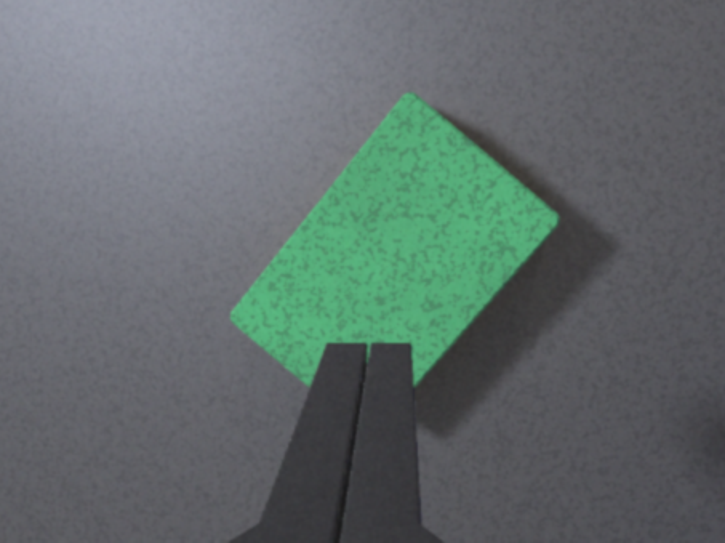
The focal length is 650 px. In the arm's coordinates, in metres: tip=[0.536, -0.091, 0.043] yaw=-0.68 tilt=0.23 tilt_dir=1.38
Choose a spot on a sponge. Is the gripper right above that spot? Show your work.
Sponge: pixel (397, 249)
Where the gripper would land: (425, 282)
Offset right in the image ≈ -0.010 m
Offset up in the image ≈ 0.012 m
Image right, in the arm's axes = (cos(yaw), sin(yaw)) = (cos(-0.68), sin(-0.68)) = (0.778, -0.629)
Image up, in the arm's axes = (-sin(yaw), cos(yaw)) = (0.629, 0.778)
Move = offset right × image right + offset up × image up = -0.010 × (0.778, -0.629) + 0.012 × (0.629, 0.778) = (0.000, 0.016) m
New position = tip + move = (0.536, -0.091) + (0.000, 0.016) = (0.536, -0.075) m
Length of the move = √(0.000² + 0.016²) = 0.016 m
Lined up (within 0.02 m)? 0.016 < 0.02, so yes
